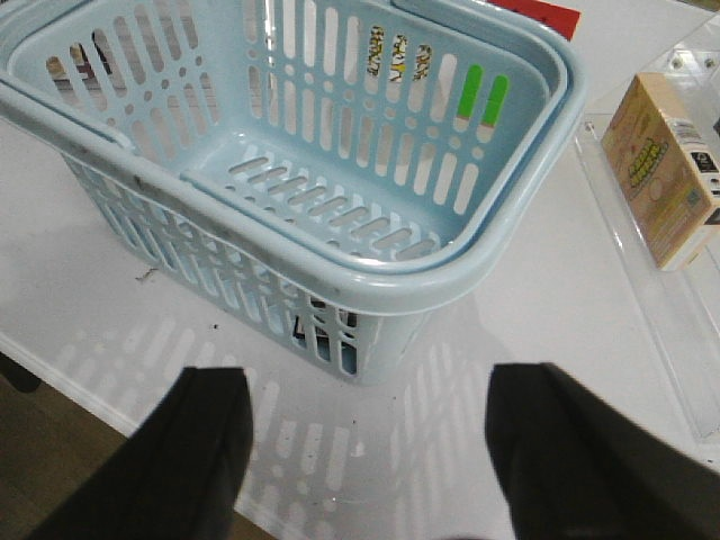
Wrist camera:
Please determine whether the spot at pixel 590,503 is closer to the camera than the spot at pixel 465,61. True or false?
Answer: true
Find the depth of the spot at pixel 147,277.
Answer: 44.0 cm
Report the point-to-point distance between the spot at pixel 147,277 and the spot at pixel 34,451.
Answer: 93.4 cm
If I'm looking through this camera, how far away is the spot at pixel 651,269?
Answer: 47.0 cm
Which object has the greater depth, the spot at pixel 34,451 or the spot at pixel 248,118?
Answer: the spot at pixel 34,451
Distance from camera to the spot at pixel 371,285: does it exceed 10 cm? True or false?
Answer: true
